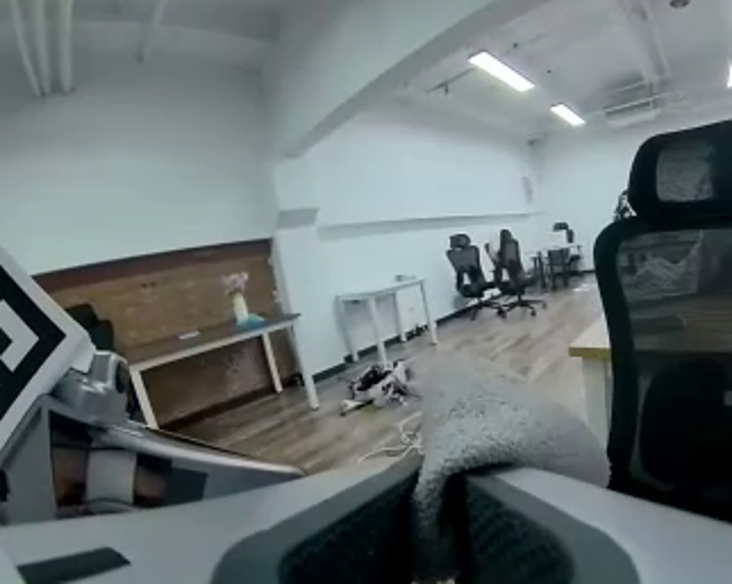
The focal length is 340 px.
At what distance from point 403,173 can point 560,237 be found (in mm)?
3405

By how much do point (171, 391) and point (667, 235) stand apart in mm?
3192

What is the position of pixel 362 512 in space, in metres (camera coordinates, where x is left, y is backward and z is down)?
(0.002, -0.075, 0.053)

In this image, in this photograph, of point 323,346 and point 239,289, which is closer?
point 239,289

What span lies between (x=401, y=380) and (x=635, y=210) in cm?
232.5

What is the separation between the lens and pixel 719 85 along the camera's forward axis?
3112 mm

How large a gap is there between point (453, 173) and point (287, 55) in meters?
2.849

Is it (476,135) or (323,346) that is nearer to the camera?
(323,346)

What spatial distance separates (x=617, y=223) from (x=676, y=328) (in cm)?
21.8

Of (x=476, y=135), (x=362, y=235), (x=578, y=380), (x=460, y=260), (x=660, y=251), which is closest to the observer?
(x=660, y=251)

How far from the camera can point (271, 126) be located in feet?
10.051

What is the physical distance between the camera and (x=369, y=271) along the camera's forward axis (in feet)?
12.640

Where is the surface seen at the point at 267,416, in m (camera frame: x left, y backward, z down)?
(0.790, -2.630, 0.966)

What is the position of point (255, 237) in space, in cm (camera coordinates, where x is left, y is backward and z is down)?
(99.4, -308.3, -48.2)

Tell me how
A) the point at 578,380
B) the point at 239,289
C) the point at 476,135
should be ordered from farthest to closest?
the point at 476,135 → the point at 239,289 → the point at 578,380

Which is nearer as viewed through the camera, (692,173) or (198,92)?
(692,173)

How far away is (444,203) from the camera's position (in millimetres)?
4575

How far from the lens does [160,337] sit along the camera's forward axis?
2665 millimetres

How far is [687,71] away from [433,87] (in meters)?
4.377

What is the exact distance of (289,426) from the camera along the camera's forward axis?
7.883 ft

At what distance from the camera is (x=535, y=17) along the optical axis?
2.816 m

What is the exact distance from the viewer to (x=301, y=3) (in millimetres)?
2390

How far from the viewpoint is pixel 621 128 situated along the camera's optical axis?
4512mm
